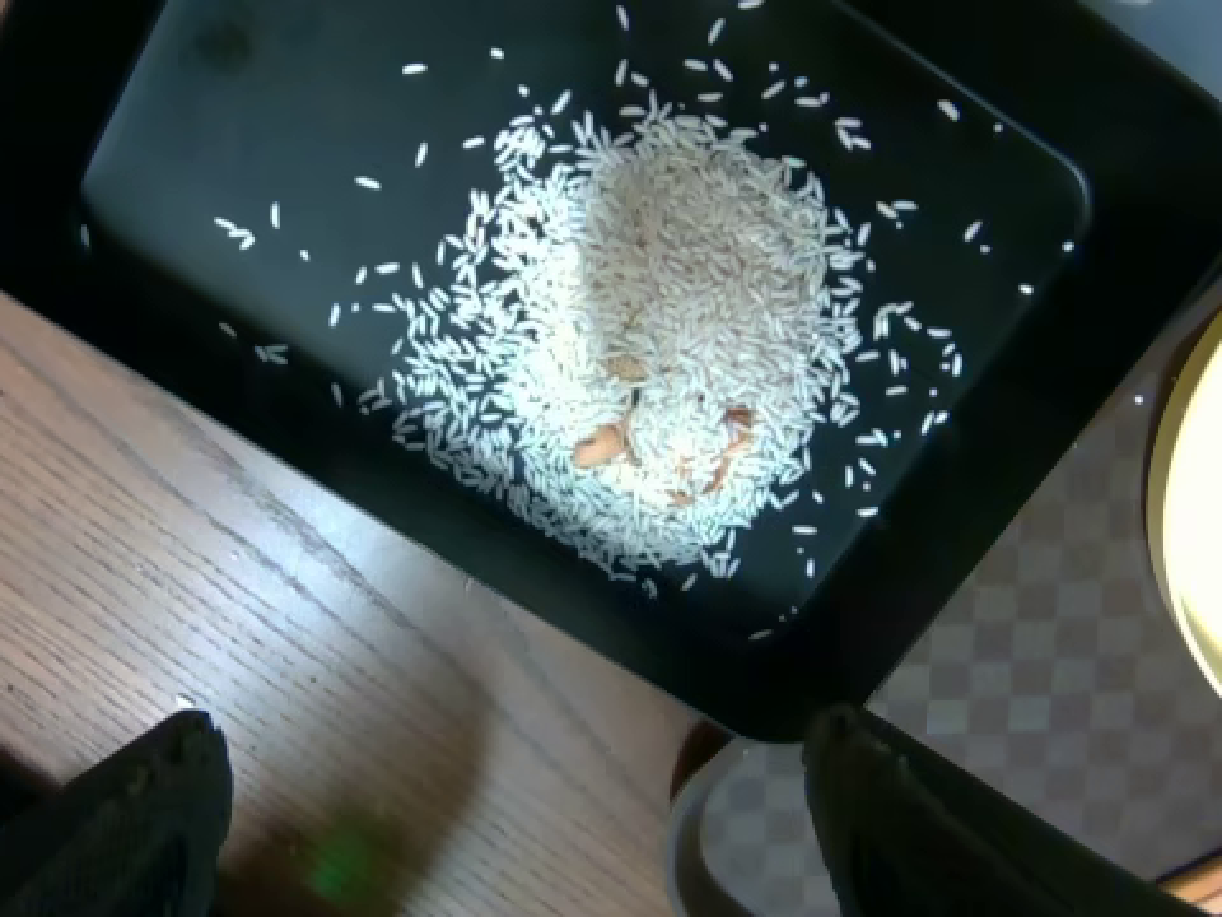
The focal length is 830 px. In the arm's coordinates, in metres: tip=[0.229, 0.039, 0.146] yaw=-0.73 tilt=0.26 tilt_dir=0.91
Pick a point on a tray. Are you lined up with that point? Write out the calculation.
Tray: at (212, 110)
Where the gripper would land: (517, 473)
Gap right in the image ≈ -0.086 m
Gap up in the image ≈ 0.103 m
Image right, in the arm's axes = (cos(yaw), sin(yaw)) = (cos(-0.73), sin(-0.73)) = (0.745, -0.667)
Image up, in the arm's axes = (-sin(yaw), cos(yaw)) = (0.667, 0.745)
Move = gap right × image right + gap up × image up = -0.086 × (0.745, -0.667) + 0.103 × (0.667, 0.745) = (0.005, 0.134) m
Goal = tip + move = (0.229, 0.039) + (0.005, 0.134) = (0.234, 0.173) m
Distance to move = √(0.005² + 0.134²) = 0.134 m
Lined up (within 0.02 m)? 0.134 ≥ 0.02, so no
